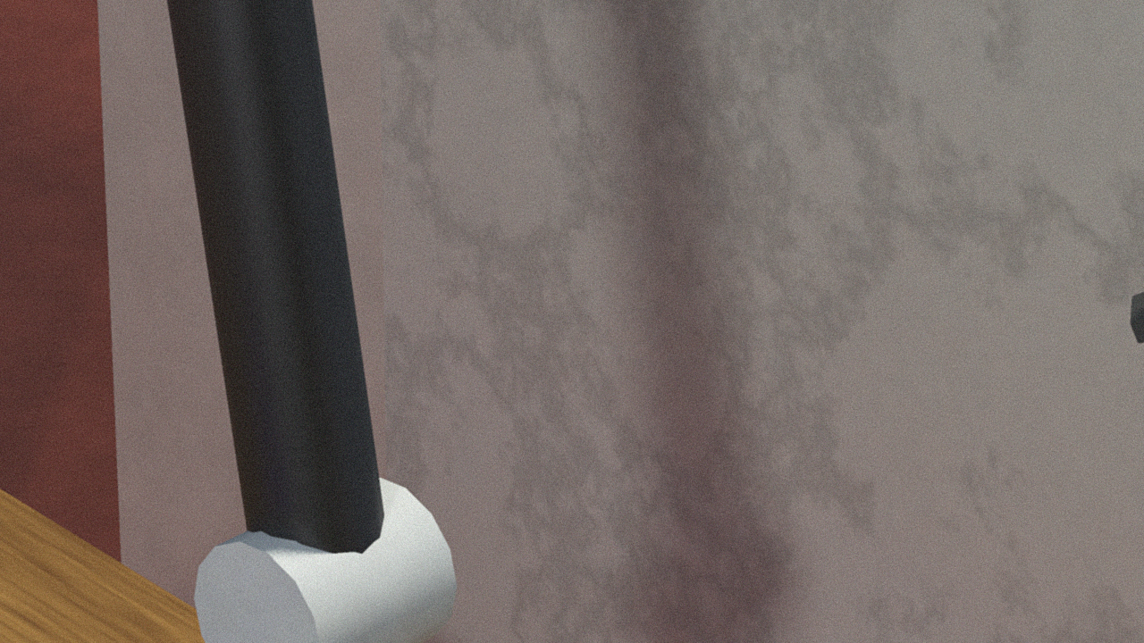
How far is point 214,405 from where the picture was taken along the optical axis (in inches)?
107.07

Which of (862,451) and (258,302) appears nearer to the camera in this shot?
(258,302)

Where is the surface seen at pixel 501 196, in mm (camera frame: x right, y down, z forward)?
(-29, -52, 1864)

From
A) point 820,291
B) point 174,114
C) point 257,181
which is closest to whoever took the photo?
point 257,181

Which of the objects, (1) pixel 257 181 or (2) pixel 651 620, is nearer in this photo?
(1) pixel 257 181

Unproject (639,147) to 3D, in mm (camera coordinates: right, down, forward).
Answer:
(27, -69, 1785)

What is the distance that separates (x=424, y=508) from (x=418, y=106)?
555 mm

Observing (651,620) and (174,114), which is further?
(174,114)

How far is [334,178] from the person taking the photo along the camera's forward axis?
1.312 metres

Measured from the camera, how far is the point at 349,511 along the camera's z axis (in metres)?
1.330

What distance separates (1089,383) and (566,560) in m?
0.345

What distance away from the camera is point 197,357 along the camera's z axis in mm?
2719

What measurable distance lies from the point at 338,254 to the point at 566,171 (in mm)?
519

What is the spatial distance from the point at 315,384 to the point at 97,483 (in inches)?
85.08

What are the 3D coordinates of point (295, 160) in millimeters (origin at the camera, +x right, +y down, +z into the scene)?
(-80, -46, 1295)

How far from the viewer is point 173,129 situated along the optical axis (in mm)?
2670

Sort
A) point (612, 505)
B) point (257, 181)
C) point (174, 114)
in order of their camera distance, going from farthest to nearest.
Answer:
1. point (174, 114)
2. point (612, 505)
3. point (257, 181)

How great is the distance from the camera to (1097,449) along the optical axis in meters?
1.629

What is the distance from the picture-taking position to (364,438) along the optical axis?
1331 millimetres

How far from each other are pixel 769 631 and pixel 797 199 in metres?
0.192

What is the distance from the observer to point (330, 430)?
132.0 centimetres

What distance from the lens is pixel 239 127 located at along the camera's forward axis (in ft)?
4.226

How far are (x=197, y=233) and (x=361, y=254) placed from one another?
6.46 inches
